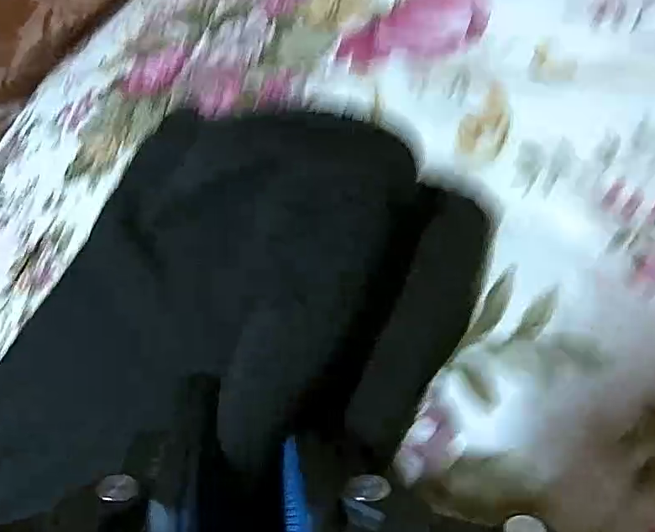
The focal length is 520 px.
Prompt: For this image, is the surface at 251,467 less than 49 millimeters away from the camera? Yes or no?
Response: no

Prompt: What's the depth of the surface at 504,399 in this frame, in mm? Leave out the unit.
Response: 116

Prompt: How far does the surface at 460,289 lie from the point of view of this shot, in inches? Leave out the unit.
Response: 5.2

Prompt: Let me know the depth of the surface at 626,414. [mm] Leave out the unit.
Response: 100

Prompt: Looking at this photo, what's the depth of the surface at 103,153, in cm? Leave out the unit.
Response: 30.3

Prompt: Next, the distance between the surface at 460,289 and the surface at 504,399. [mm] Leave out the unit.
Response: 31

